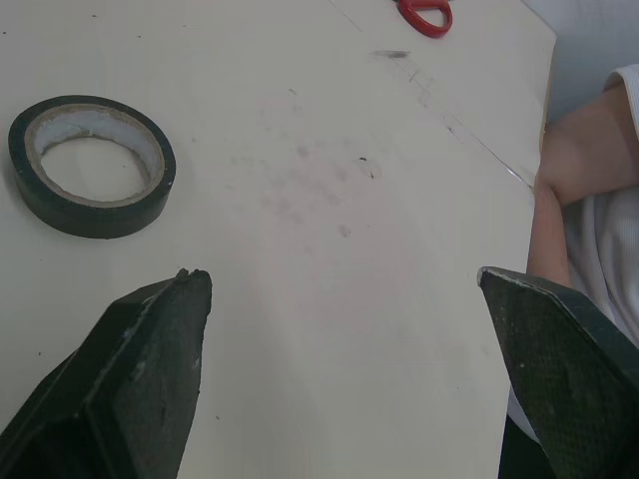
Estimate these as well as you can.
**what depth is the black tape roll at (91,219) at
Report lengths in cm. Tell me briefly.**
14.1 cm.

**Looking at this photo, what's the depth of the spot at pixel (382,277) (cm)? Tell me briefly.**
21.3 cm.

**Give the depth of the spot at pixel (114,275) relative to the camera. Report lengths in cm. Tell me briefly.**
14.7 cm, roughly.

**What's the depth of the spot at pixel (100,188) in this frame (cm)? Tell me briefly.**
Looks like 15.8 cm.

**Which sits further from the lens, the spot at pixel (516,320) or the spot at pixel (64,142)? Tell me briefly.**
Probably the spot at pixel (64,142).

